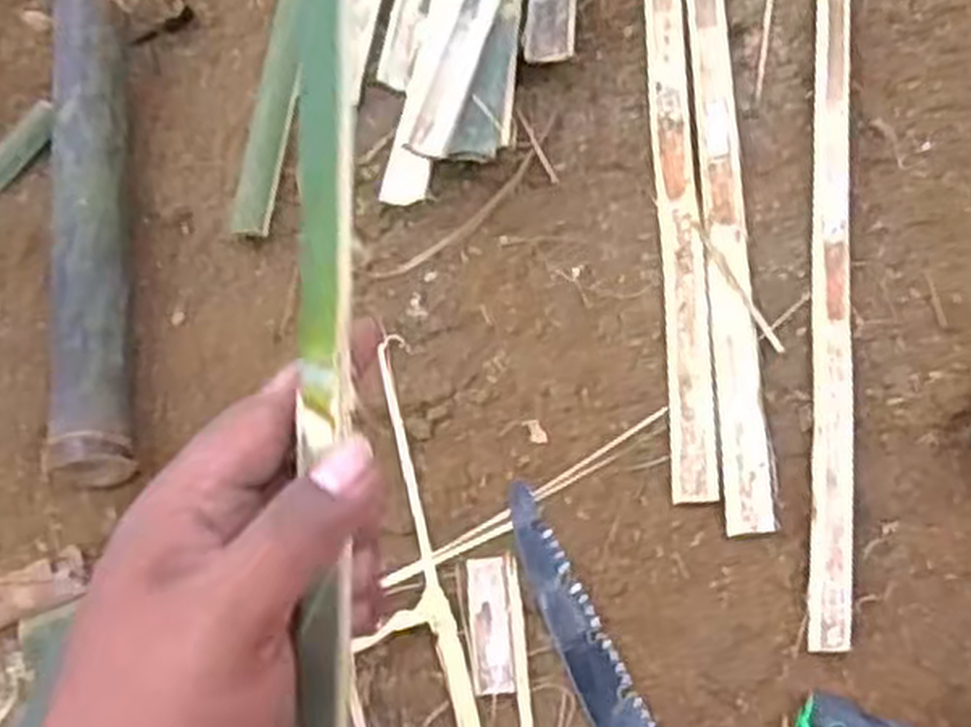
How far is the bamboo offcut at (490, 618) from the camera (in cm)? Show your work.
Endpoints: (490, 557), (496, 698)
Physical size ~ 8.7 cm
Size in the image = sqrt((496 - 490)**2 + (698 - 557)**2) = 141 px
Focal length ~ 1090 px
Distance from the camera = focal length * physical size / size in the image = 1090 * 8.7 / 141 = 67.3 cm
